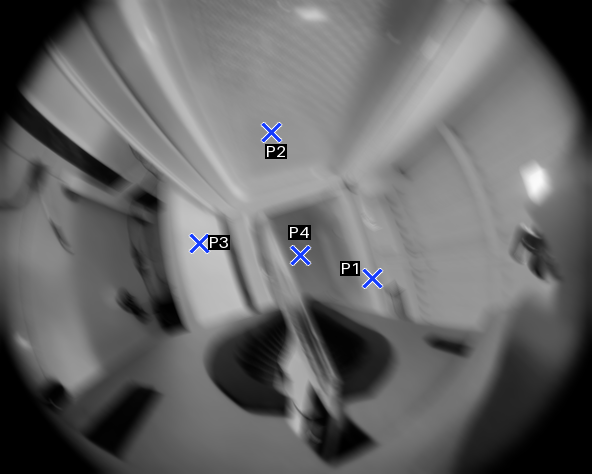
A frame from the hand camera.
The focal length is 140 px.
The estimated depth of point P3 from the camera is 0.151 m.
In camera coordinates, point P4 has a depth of 0.485 m.
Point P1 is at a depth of 0.244 m.
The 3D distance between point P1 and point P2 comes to 0.277 m.
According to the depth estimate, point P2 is 0.112 m from the camera.
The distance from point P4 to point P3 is 0.362 m.
